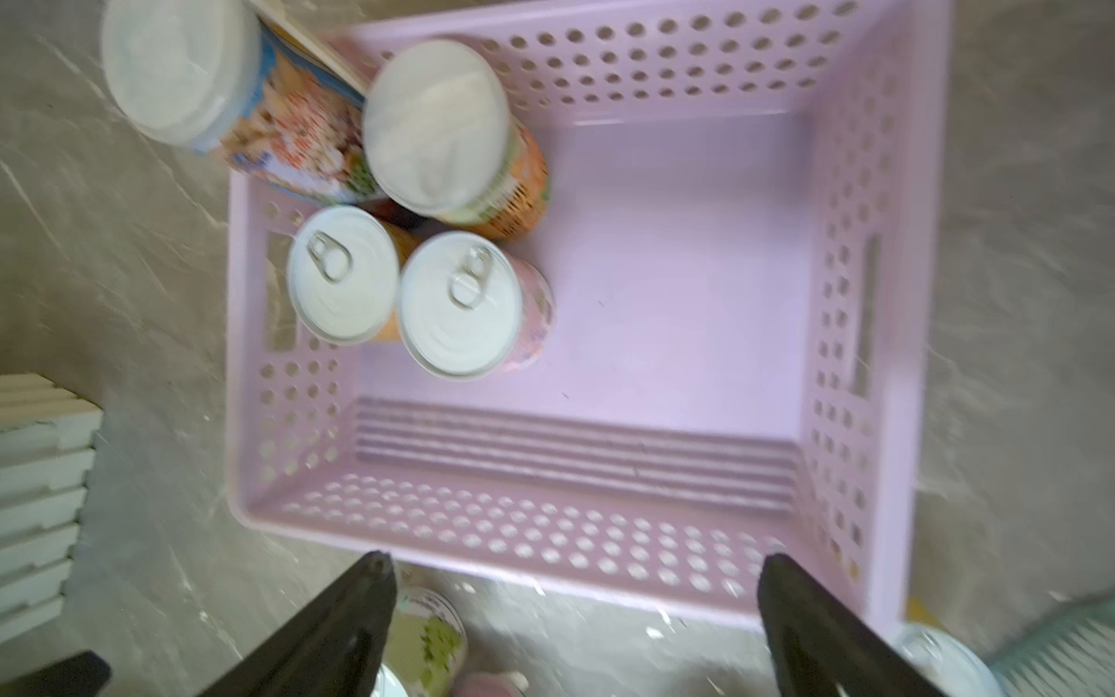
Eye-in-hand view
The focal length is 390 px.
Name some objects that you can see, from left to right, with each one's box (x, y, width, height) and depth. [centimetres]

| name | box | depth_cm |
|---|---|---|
| canister with white lid | [101, 0, 161, 150] | 14.7 |
| tin can | [102, 0, 282, 204] | 14.4 |
| pink plastic basket | [228, 0, 721, 631] | 24.1 |
| tin can | [287, 206, 131, 139] | 23.2 |
| tin can | [364, 39, 186, 202] | 18.7 |
| tin can | [373, 588, 94, 109] | 25.8 |
| tin can | [398, 232, 157, 147] | 21.6 |

